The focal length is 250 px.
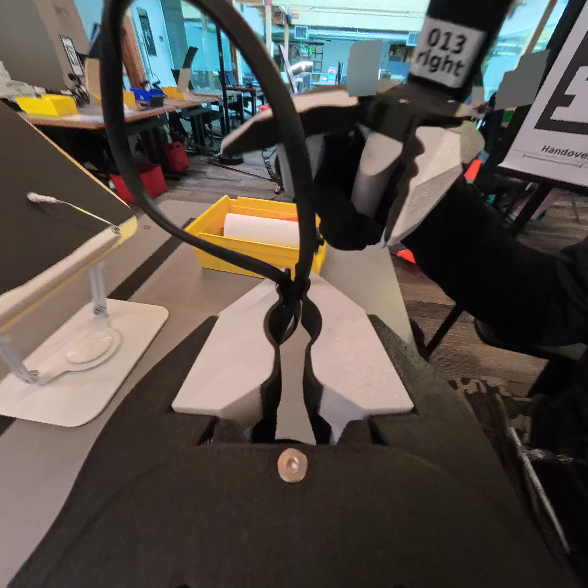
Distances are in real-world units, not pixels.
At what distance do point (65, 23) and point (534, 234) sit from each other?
8.010 m

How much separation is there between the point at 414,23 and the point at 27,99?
6503mm

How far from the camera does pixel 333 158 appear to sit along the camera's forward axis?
0.177 meters

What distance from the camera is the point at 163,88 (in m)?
3.139

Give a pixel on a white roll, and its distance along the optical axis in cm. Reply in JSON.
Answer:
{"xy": [261, 229], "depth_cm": 51.9}

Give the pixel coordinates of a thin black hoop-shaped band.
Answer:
[133, 187]

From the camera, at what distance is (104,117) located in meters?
0.082

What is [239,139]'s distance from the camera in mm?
127

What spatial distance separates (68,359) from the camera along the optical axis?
0.386 meters

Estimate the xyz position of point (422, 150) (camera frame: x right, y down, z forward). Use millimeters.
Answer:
(67, -75, 129)

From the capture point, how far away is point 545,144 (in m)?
0.502

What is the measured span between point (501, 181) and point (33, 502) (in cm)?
296.9

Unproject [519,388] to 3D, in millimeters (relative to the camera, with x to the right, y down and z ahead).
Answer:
(1065, 445, 1163)

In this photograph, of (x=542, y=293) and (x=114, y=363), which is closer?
(x=542, y=293)

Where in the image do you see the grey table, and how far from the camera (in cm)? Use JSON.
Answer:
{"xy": [190, 295], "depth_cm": 52.2}

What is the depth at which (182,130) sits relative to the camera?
3515 mm

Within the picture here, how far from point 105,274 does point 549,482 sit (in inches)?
31.36

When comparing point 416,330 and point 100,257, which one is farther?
point 416,330

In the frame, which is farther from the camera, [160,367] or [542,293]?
[542,293]

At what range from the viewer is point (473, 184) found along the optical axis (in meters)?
2.152

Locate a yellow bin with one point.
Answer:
(254, 254)
